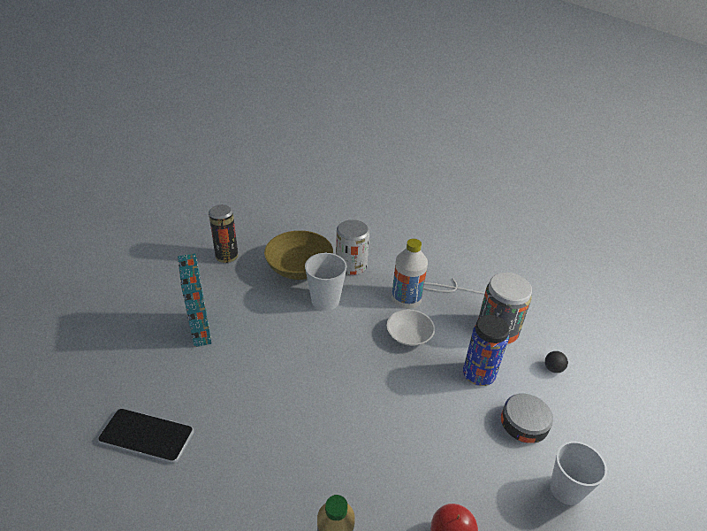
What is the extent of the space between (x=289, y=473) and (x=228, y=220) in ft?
1.862

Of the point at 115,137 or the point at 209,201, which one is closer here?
the point at 209,201

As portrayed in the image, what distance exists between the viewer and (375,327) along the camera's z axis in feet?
3.797

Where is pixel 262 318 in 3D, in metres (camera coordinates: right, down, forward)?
(-0.192, 0.111, 1.166)

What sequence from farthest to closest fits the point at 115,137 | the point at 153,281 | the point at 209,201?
the point at 115,137, the point at 209,201, the point at 153,281

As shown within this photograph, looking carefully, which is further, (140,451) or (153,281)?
(153,281)

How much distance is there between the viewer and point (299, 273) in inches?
47.35

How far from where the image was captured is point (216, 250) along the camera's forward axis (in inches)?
50.22

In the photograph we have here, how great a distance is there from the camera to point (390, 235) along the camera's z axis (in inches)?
55.19

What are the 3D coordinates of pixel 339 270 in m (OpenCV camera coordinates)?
(-0.029, 0.010, 1.185)

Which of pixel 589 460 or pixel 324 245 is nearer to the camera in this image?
pixel 589 460

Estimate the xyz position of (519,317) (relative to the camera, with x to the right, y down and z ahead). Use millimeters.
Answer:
(324, 101, 1083)

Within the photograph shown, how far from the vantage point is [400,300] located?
3.919 ft

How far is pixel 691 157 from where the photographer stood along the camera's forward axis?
1781 millimetres

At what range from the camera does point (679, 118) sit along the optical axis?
2.009 meters

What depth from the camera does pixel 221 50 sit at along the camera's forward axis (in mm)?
2341

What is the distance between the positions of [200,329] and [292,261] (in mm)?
309

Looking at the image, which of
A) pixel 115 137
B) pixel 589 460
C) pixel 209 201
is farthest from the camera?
pixel 115 137

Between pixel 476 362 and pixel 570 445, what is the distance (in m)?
0.210

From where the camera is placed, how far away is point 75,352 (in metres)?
1.076

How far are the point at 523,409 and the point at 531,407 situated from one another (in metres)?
0.016

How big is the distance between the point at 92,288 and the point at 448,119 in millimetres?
1274

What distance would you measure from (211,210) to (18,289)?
449 millimetres
